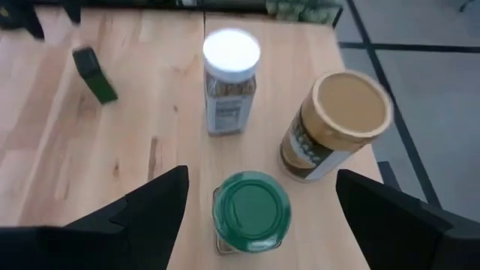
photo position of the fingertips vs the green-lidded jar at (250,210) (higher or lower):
Higher.
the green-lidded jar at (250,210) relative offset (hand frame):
5 mm to the left, 30 mm down, 16 mm forward.
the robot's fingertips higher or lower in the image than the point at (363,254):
Higher.
